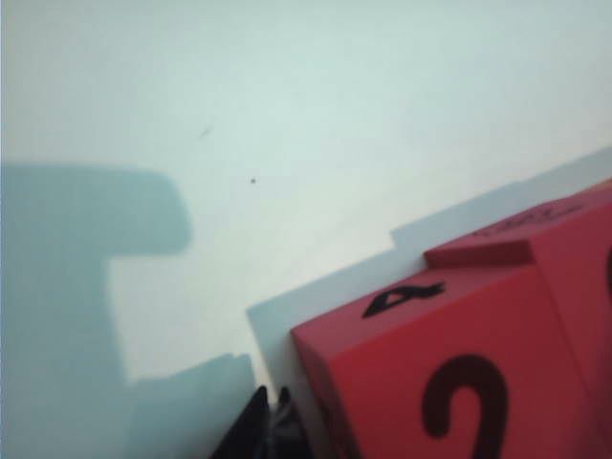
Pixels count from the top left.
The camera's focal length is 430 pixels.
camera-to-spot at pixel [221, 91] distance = 136 mm
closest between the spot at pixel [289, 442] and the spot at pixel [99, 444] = the spot at pixel [289, 442]
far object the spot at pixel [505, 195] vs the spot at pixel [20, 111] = the spot at pixel [505, 195]
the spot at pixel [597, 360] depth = 95 mm
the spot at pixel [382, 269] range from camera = 141 mm
